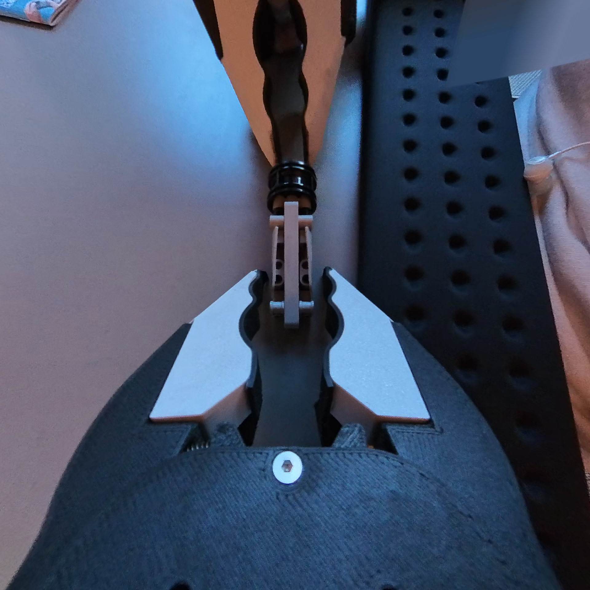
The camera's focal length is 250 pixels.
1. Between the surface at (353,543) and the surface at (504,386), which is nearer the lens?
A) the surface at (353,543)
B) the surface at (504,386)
A
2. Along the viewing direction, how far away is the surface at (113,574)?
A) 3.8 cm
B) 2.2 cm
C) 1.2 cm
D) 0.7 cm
A
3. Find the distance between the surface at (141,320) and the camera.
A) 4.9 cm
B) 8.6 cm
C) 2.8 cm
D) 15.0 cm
D
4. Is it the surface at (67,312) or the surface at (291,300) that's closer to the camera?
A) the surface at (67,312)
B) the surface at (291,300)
B
